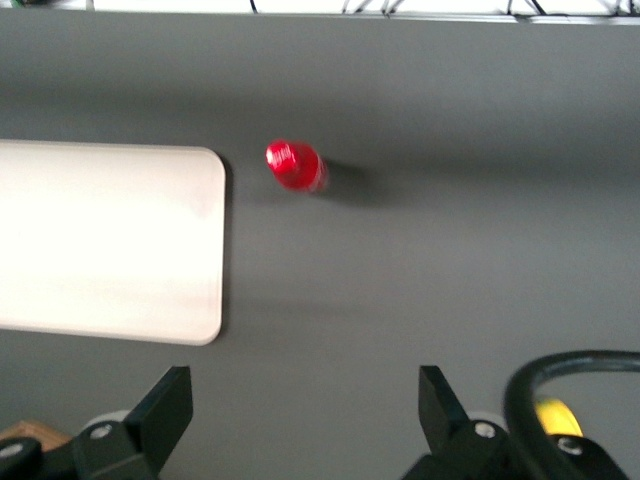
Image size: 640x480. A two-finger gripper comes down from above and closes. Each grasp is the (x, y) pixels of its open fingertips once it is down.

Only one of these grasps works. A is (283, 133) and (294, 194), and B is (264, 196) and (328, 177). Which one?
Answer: A

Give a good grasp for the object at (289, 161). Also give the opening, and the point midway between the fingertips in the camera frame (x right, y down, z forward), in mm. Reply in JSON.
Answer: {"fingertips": [[280, 131], [302, 194]], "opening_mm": 63, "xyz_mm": [-31, -73, 367]}

